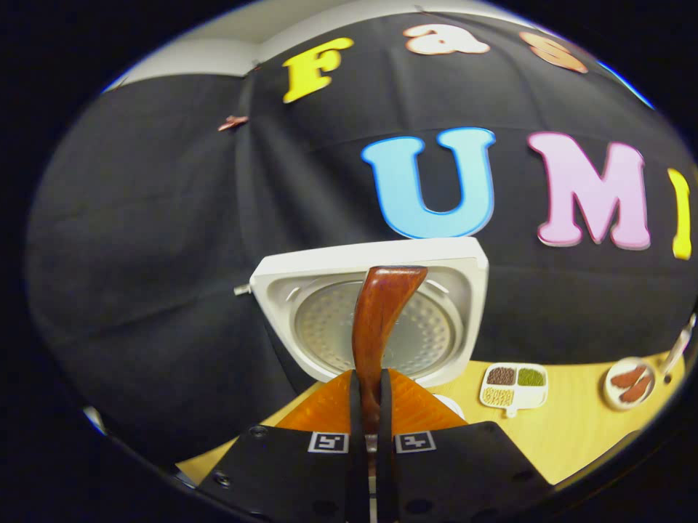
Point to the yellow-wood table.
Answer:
(579,428)

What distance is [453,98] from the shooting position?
41.5 centimetres

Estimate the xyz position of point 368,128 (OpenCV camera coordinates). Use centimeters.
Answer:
(4.5, -40.6, 52.7)

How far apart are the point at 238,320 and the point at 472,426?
101.1 centimetres

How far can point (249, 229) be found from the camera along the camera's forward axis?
755 mm

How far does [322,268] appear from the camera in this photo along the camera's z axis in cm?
20.8

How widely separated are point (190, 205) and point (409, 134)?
82.4 cm

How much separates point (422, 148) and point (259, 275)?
51.0 centimetres

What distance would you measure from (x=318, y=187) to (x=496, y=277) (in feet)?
1.81

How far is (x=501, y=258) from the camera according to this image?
479 millimetres

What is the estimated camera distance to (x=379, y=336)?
4.23 inches

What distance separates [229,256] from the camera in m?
0.82

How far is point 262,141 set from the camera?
640mm

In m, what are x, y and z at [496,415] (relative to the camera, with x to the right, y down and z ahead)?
(0.292, 0.359, 0.296)

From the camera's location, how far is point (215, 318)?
0.86m

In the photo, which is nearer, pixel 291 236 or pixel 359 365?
pixel 359 365

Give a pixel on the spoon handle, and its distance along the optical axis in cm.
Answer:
(375,327), 10.6 cm

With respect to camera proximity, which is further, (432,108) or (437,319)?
(432,108)

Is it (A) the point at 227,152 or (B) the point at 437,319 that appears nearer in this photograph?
(B) the point at 437,319
